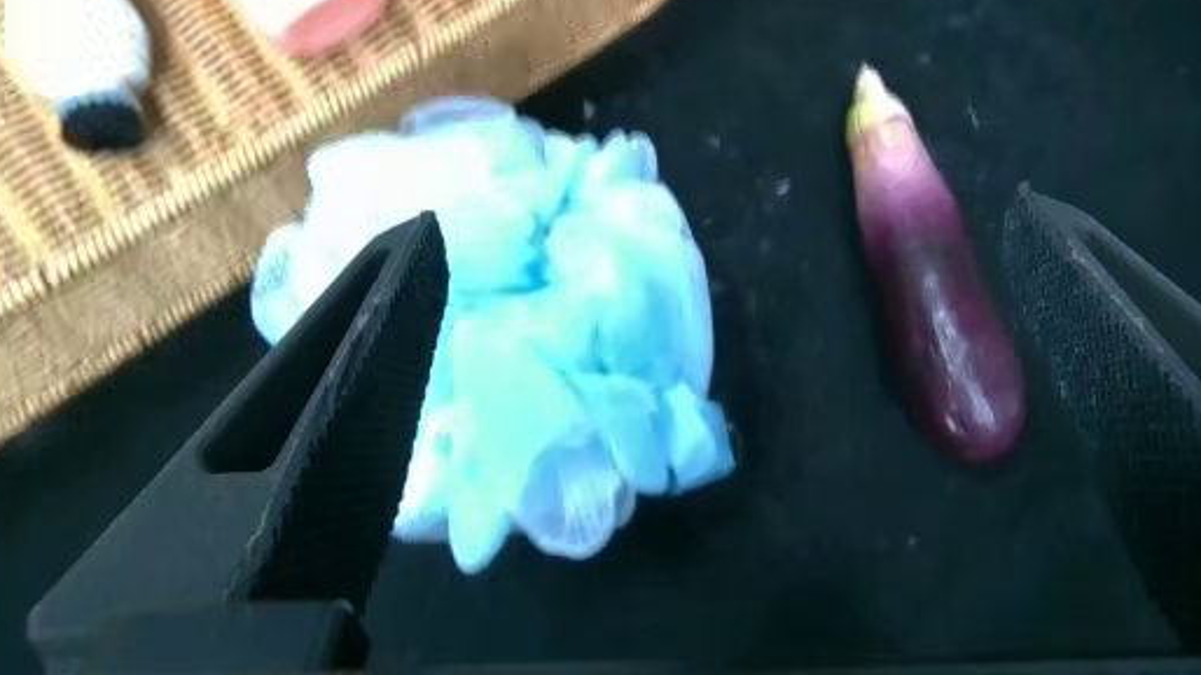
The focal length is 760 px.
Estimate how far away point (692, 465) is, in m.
0.228
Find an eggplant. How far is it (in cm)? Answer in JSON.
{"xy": [935, 290], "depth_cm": 27.9}
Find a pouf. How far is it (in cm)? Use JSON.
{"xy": [515, 339], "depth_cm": 19.0}
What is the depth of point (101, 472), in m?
0.266
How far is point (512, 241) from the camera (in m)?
0.197
